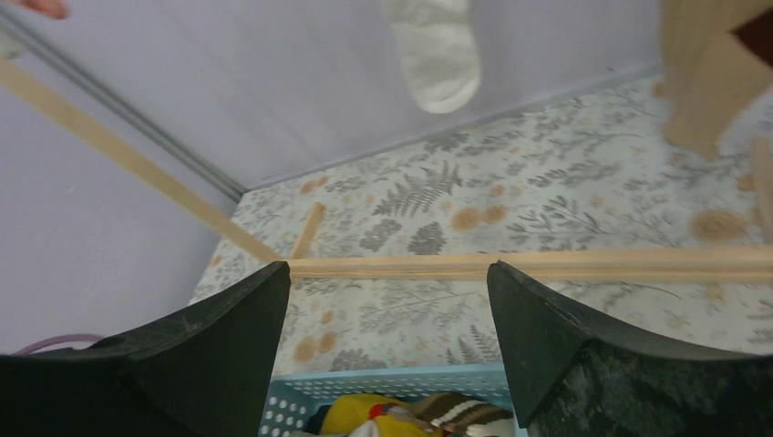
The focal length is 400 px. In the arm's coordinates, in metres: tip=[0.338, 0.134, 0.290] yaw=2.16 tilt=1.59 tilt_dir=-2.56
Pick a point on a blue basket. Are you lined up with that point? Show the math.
Blue basket: at (299, 391)
Where the gripper would land if it went straight down: (573, 429)
Offset right in the image ≈ -0.276 m
Offset up in the image ≈ 0.066 m
Image right, in the arm's axes = (cos(yaw), sin(yaw)) = (cos(2.16), sin(2.16)) = (-0.556, 0.831)
Image up, in the arm's axes = (-sin(yaw), cos(yaw)) = (-0.831, -0.556)
Move = offset right * image right + offset up * image up = -0.276 * (-0.556, 0.831) + 0.066 * (-0.831, -0.556) = (0.099, -0.266) m
New position = tip + move = (0.338, 0.134) + (0.099, -0.266) = (0.437, -0.132) m
Length of the move = sqrt(0.099^2 + (-0.266)^2) = 0.284 m
Lined up (within 0.02 m)? 0.284 >= 0.02, so no
